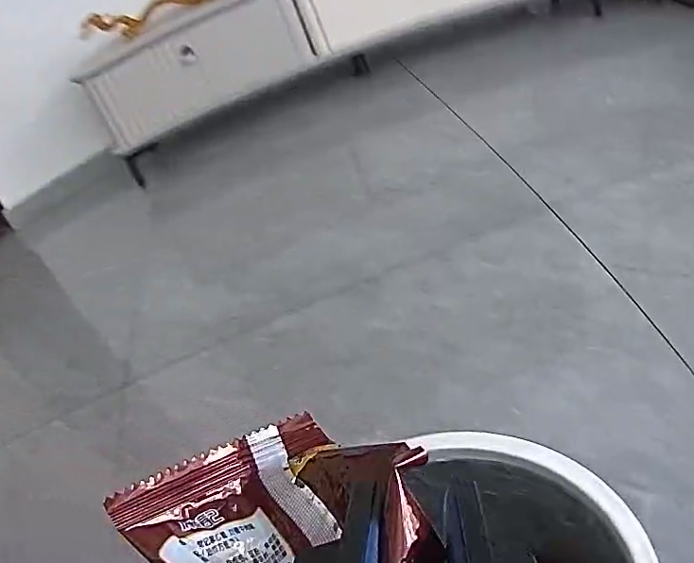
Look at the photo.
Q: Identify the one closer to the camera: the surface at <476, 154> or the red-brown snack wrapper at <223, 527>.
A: The closer one is the red-brown snack wrapper at <223, 527>.
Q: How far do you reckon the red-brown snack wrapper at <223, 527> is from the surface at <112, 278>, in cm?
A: ~126.5 cm
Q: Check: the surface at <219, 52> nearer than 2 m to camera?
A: yes
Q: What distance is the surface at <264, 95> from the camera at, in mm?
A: 1873 mm.
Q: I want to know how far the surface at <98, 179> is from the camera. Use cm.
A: Estimated at 191.1 cm.
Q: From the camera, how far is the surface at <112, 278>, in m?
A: I'd estimate 1.303 m.
